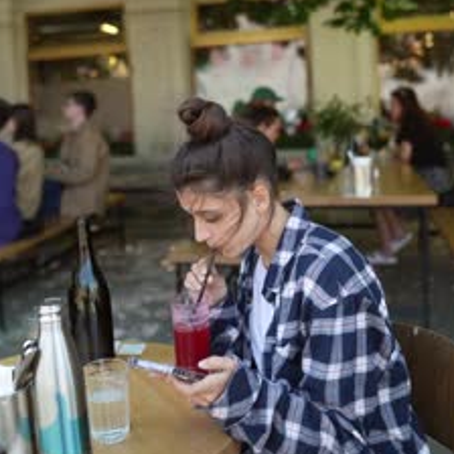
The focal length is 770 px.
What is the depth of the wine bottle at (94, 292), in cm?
193.8
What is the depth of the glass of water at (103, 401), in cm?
161.8
